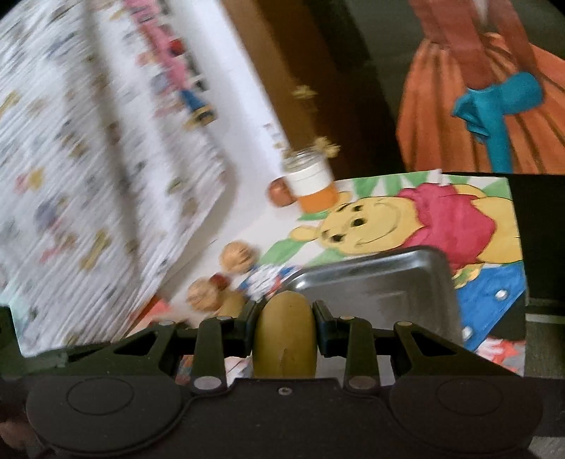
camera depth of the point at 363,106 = 601 mm.
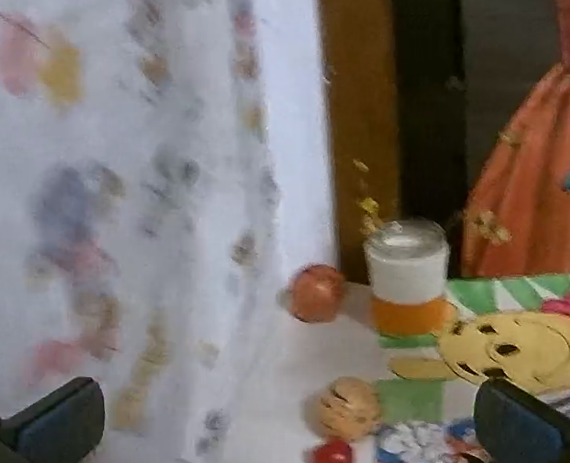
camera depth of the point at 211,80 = 400 mm.
